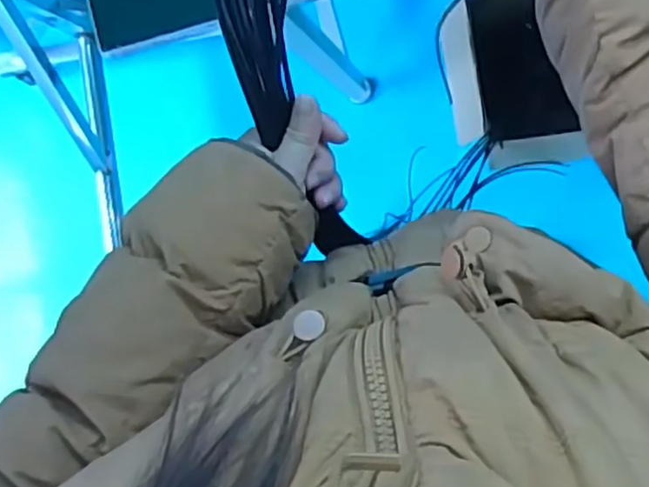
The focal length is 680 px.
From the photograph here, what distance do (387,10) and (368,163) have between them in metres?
0.298

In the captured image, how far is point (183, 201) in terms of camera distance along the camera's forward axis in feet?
1.323

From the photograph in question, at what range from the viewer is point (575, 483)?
0.638 feet

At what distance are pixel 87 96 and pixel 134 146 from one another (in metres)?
0.117

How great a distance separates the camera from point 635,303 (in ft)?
1.112

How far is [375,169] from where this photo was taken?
1.357 metres

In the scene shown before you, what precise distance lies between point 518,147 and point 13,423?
793 mm

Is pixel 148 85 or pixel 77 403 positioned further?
pixel 148 85

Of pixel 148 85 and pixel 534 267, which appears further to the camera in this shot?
pixel 148 85

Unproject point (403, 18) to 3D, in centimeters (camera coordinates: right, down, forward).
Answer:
(15.1, -42.8, 126.2)

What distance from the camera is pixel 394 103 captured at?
4.371 feet

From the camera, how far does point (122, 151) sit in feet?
4.163

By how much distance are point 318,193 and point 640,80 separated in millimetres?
215

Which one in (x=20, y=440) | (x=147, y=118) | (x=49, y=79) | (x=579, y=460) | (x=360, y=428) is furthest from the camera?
(x=147, y=118)

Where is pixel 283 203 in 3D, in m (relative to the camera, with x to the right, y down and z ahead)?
(-0.023, -0.024, 0.407)

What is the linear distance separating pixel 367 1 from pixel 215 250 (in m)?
0.962

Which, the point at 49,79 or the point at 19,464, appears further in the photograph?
the point at 49,79

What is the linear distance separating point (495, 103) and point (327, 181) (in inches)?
25.01

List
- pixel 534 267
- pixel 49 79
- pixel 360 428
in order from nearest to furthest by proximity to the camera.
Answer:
pixel 360 428
pixel 534 267
pixel 49 79

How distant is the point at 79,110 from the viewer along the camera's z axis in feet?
4.055

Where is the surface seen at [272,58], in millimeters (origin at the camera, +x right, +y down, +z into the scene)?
(-31, -115, 424)

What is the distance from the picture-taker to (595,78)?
1.260 ft

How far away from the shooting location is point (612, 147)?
385mm
